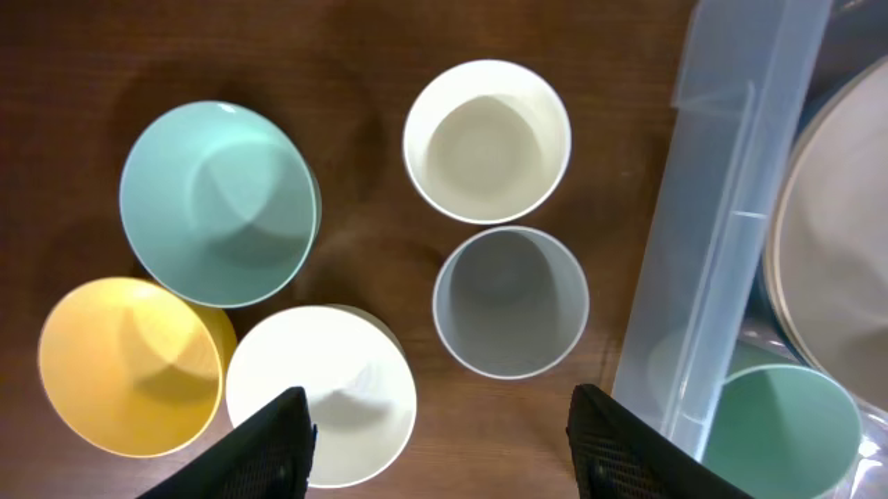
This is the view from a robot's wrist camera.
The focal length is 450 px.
Q: sideways offset the white cup seen at x=489, y=125 vs gripper
Use m. Return JSON. Use signs: + is right.
A: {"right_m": 0.026}
Q: sideways offset the mint green cup seen at x=219, y=194 vs gripper
Use m. Return JSON. Count right as positive.
A: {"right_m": -0.154}
Q: sideways offset the pale grey cup seen at x=509, y=300 vs gripper
Use m. Return JSON. Count right as positive.
A: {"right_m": 0.043}
Q: Approach-axis distance from fingertips to the pale grey cup seen at x=509, y=300, please. Use m. Return JSON.
A: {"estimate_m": 0.189}
Q: The white cup seen at x=489, y=125: how far in front of the fingers, along the direction the hand points? Use m. Return JSON.
A: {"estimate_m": 0.214}
Q: What's the approach-axis offset to the mint green cup seen at x=219, y=194 from the fingertips? Use m. Return JSON.
A: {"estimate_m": 0.220}
